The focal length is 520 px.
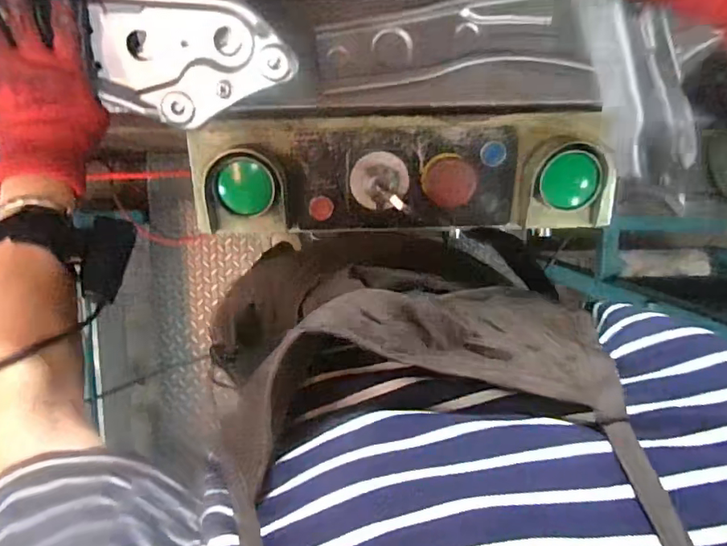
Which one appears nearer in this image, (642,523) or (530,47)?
(642,523)

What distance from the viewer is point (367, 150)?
0.608 m

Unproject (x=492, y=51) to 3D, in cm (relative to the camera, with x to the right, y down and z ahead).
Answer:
(14.1, -24.2, 57.1)

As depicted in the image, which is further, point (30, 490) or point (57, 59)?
point (57, 59)

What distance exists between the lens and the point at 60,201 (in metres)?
0.414

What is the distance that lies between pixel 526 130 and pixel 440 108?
0.333ft

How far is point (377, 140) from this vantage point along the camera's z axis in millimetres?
605

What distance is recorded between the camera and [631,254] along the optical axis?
1.665 metres

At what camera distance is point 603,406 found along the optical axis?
0.788ft

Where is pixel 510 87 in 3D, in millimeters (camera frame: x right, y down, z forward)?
(164, -207, 586)

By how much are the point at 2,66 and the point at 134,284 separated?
1.003 m

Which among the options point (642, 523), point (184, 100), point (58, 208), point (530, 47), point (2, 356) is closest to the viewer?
point (642, 523)

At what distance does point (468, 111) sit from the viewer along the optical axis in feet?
1.965

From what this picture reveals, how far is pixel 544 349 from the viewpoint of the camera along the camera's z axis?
0.271m

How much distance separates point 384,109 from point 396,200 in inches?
4.08

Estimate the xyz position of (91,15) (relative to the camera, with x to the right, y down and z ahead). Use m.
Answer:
(-0.235, -0.222, 0.442)

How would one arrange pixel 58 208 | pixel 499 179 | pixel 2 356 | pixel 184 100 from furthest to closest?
1. pixel 499 179
2. pixel 184 100
3. pixel 58 208
4. pixel 2 356

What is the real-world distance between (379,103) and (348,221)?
0.480 ft

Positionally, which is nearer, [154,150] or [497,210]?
[497,210]

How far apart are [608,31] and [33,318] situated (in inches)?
17.14

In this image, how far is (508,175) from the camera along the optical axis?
0.633m

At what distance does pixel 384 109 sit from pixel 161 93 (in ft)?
0.791

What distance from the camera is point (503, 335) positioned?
0.923 feet
